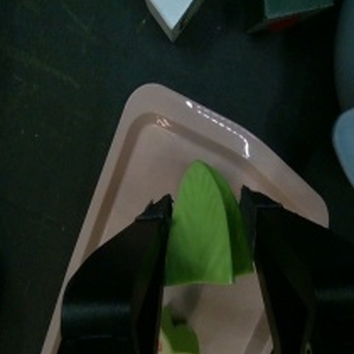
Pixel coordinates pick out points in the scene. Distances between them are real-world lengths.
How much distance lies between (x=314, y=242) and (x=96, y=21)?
154 millimetres

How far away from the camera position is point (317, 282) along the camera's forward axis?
0.070 meters

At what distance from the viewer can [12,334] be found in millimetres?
204

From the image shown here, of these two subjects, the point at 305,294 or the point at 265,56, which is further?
the point at 265,56

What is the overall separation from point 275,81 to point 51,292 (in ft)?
0.637

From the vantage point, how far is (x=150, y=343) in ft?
0.337

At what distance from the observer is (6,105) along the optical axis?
0.578ft

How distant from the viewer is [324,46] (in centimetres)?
16.8

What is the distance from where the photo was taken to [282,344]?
99 mm

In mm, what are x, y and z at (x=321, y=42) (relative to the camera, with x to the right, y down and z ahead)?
(95, -67, 167)

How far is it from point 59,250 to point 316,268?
0.568 feet

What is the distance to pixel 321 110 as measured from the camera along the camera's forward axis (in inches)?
6.86

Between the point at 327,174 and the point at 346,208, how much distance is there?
26mm

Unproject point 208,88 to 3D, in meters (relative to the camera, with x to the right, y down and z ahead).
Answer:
(0.021, -0.044, 0.173)

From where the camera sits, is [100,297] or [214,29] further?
[214,29]

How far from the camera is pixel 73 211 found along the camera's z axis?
18.8 centimetres

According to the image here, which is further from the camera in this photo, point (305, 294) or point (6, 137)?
point (6, 137)

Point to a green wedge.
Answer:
(206, 236)
